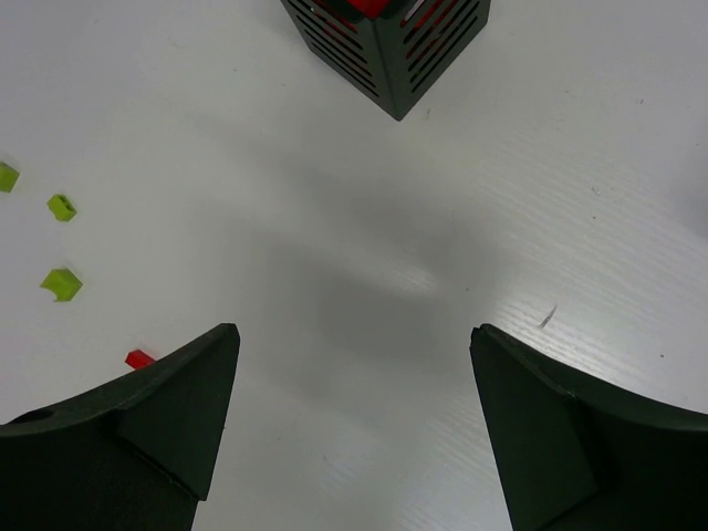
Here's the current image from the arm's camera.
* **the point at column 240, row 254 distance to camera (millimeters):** 271
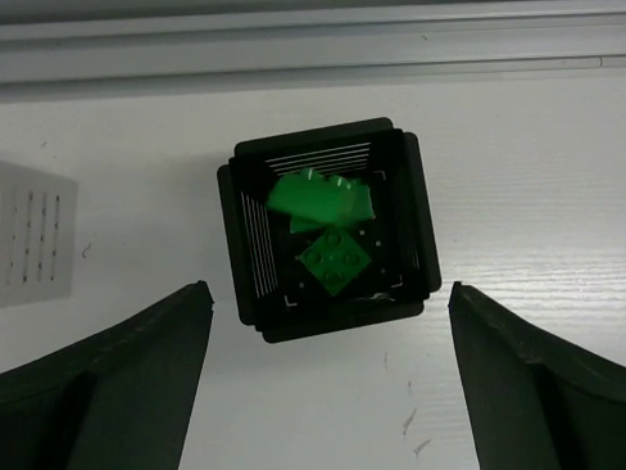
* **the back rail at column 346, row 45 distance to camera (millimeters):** 339
